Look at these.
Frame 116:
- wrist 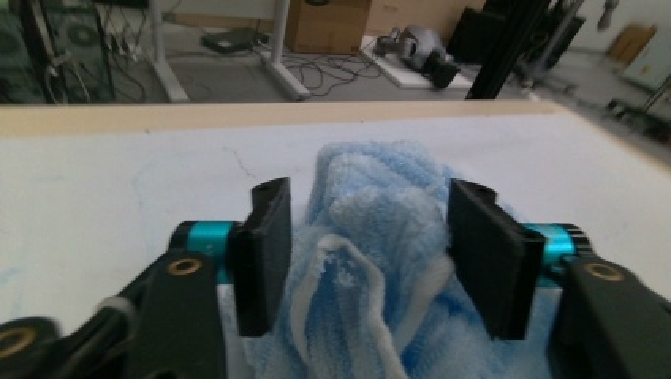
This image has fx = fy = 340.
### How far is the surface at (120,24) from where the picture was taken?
188 cm

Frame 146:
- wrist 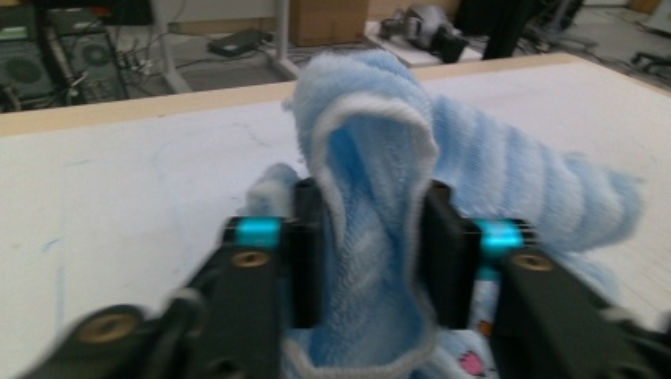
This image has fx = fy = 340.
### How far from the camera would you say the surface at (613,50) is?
291 cm

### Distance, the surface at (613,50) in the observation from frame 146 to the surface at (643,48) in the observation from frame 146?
38 cm

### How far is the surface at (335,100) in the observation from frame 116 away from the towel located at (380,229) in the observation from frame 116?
183 cm

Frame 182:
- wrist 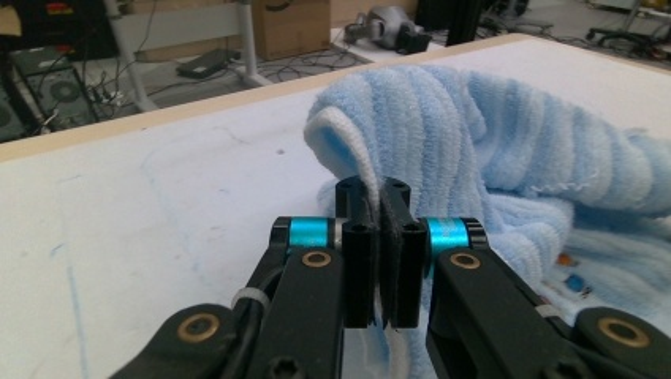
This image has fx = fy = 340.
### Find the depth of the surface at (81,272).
17 cm

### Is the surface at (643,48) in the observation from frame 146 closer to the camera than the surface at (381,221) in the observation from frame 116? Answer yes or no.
no

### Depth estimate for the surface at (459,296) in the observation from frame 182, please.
6 cm

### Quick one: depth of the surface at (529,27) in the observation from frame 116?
123 cm

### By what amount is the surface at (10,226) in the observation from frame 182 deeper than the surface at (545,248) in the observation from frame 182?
4 cm

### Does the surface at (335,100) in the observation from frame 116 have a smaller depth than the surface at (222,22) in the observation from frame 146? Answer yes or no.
yes

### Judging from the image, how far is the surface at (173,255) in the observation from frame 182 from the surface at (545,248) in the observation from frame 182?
19 cm

